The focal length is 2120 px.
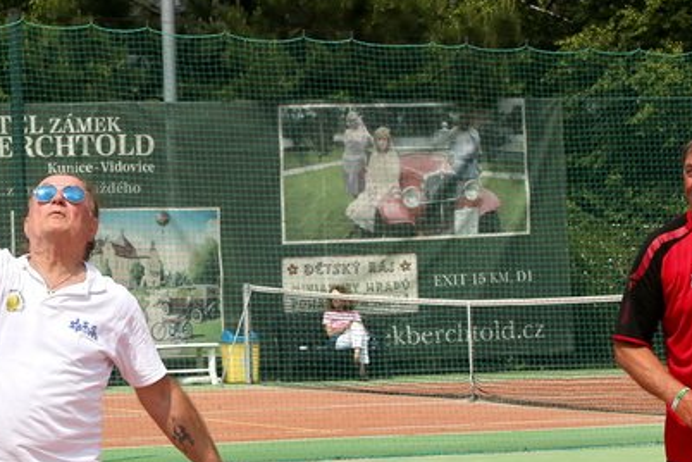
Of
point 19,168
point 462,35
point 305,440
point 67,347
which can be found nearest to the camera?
point 67,347

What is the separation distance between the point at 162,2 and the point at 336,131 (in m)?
4.73

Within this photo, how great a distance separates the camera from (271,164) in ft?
71.4

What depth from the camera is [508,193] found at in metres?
22.4

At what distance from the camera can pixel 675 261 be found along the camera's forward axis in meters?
6.04

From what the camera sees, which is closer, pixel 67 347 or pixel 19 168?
pixel 67 347

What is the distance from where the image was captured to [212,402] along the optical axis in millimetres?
20221

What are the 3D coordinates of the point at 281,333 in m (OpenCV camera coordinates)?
(-0.67, 1.06, 21.96)

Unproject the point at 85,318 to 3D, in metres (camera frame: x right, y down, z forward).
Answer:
(-0.65, 0.22, 5.25)

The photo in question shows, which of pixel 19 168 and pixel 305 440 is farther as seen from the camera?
pixel 19 168

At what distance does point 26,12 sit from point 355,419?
96.9 ft

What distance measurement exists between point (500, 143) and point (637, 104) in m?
1.47

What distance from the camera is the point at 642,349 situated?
6101 mm

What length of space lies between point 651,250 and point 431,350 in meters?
16.2

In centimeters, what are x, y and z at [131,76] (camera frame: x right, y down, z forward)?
(-218, -157, 2155)

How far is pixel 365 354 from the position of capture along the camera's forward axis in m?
22.0

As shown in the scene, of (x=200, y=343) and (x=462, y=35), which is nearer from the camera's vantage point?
(x=200, y=343)

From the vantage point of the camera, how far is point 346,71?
869 inches

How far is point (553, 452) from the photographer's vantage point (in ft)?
50.3

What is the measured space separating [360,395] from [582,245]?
117 inches

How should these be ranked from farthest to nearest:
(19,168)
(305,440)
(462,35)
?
(462,35)
(19,168)
(305,440)

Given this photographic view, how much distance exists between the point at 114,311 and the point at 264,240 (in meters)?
16.4

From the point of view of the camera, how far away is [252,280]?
70.6 feet
